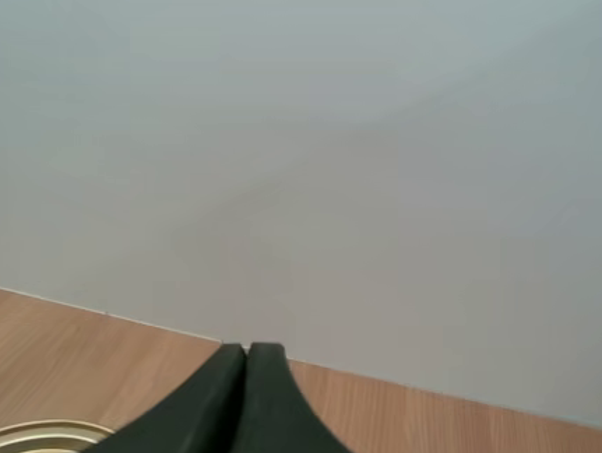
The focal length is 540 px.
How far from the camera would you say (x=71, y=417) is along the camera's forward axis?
19.16 inches

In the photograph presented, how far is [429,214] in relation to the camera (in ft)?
1.578

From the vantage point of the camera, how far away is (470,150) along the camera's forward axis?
0.449 meters

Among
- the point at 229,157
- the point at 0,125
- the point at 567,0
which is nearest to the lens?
the point at 567,0

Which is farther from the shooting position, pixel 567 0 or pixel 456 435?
pixel 456 435

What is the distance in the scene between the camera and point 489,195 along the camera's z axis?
1.514 ft

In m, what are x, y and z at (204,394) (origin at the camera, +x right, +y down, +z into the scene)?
(-0.016, 0.027, 0.088)

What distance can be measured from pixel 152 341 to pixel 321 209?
0.242 meters

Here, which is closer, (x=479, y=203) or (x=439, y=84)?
(x=439, y=84)

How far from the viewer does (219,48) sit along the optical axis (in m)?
0.457

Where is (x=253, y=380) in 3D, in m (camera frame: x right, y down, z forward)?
(-0.009, 0.028, 0.099)

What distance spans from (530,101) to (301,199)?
0.694 feet

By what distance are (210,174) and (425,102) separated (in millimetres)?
207

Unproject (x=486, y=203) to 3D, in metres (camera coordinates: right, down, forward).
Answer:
(0.161, -0.020, 0.466)

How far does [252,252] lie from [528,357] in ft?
0.948

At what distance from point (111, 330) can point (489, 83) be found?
1.500 ft

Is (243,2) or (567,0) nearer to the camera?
(567,0)

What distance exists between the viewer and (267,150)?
48.9 cm

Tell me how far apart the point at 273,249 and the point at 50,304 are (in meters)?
0.284

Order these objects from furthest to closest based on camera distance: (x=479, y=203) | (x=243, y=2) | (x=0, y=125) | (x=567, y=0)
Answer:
1. (x=0, y=125)
2. (x=479, y=203)
3. (x=243, y=2)
4. (x=567, y=0)

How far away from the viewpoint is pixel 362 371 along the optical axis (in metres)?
0.573

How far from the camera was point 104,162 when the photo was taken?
1.747 feet

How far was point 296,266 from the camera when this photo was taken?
535mm
